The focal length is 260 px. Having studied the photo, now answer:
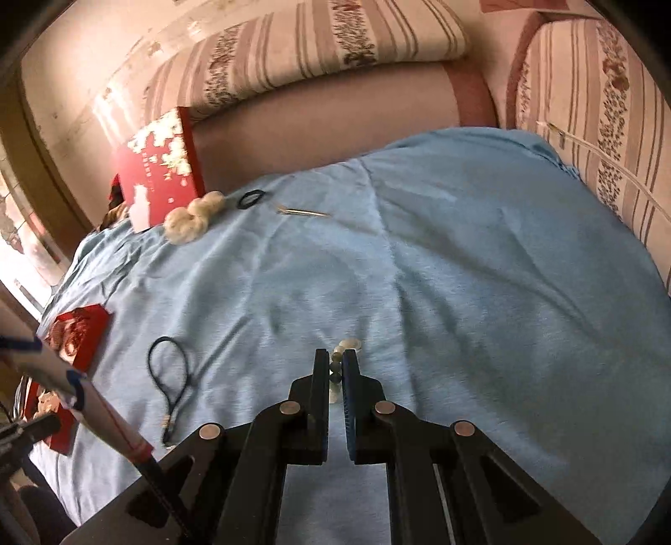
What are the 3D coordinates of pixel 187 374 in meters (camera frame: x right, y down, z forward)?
(-0.137, 0.081, 0.208)

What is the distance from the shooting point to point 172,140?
37.7cm

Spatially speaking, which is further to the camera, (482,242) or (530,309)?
(482,242)

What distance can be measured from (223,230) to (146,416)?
279mm

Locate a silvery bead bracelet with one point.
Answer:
(336,356)

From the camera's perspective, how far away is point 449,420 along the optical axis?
0.431 feet

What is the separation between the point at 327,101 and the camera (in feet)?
1.304

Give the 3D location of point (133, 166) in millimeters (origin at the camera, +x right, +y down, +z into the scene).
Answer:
(-448, -278, 404)

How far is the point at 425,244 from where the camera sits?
0.726 ft

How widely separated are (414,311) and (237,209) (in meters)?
0.336

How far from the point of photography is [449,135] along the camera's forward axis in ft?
1.255

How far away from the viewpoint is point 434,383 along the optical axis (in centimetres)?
15.1

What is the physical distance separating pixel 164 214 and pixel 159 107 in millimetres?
268

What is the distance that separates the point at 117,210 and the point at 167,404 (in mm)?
774

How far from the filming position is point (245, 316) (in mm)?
237

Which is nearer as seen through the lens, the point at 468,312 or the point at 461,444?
the point at 461,444

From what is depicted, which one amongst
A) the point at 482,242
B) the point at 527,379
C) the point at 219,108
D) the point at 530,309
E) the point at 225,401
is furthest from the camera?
the point at 219,108

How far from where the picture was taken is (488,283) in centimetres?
18.4
